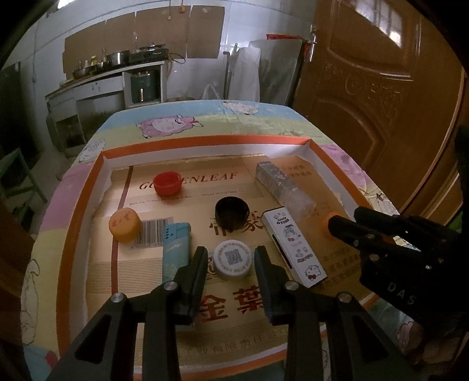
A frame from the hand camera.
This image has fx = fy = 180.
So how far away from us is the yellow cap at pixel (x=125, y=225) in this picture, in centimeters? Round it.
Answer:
13 cm
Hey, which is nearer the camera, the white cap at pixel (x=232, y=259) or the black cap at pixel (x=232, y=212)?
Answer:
the white cap
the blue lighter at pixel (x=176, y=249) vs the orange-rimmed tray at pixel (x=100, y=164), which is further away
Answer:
the orange-rimmed tray
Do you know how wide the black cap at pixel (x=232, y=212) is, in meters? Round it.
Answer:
0.03 m
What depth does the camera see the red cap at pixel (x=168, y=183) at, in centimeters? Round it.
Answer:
18 cm
